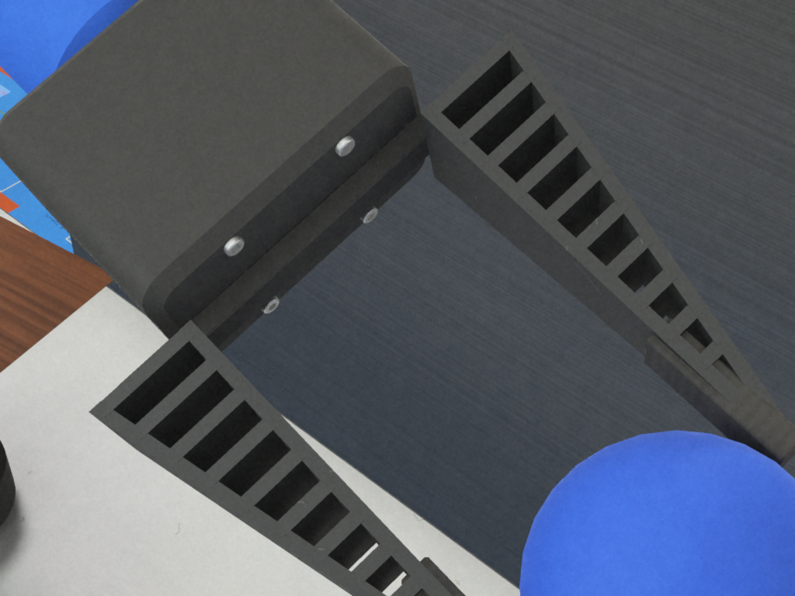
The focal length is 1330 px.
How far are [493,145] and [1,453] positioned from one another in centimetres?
49.8

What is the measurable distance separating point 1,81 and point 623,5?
6.655ft

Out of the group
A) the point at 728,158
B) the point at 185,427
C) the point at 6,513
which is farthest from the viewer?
the point at 728,158

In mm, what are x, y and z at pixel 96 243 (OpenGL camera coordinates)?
(-67, 12, -297)

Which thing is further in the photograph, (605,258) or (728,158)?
(728,158)

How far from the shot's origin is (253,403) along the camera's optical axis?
287mm

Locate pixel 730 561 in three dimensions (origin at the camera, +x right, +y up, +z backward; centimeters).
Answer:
(6.2, -4.9, -24.6)

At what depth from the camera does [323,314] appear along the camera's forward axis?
1.206 meters

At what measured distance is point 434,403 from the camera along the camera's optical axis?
1155 mm

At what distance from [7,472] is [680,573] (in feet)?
1.828

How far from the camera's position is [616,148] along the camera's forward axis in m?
0.845

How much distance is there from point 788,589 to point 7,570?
556 mm

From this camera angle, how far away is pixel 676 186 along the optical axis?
826 millimetres

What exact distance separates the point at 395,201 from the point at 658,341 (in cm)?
75.8

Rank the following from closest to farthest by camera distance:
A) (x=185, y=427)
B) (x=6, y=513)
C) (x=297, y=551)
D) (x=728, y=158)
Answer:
(x=297, y=551)
(x=185, y=427)
(x=6, y=513)
(x=728, y=158)

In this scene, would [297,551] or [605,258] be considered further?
[605,258]

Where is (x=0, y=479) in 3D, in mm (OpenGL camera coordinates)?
(-216, -99, -723)

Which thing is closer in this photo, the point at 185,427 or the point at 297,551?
the point at 297,551

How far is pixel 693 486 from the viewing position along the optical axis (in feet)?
0.836

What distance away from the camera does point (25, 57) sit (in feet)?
1.070

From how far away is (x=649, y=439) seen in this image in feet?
0.893

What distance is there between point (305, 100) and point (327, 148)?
0.012 m

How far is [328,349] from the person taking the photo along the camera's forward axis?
123.3 centimetres
